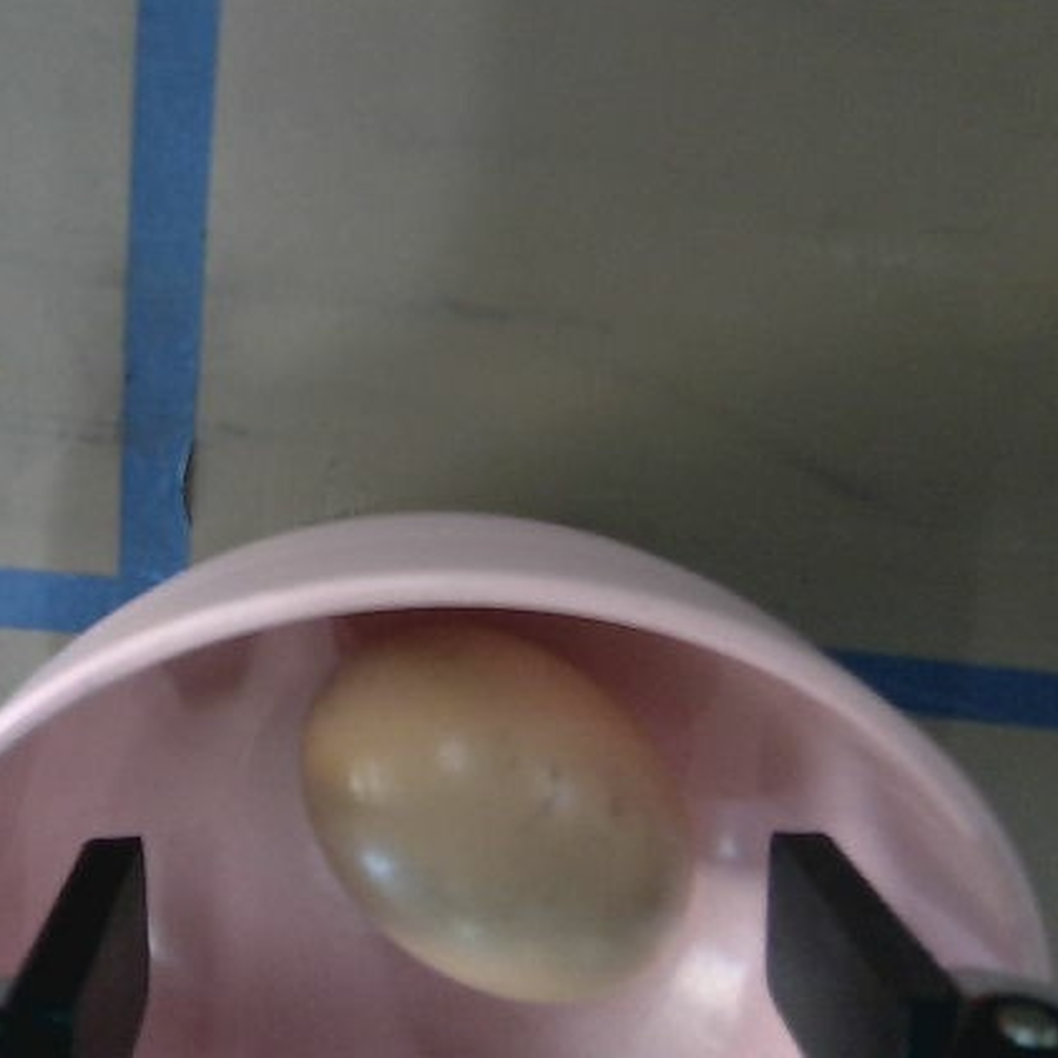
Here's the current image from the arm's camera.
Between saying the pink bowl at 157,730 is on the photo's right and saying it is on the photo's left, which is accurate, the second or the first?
the second

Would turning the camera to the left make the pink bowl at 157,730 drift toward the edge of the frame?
no

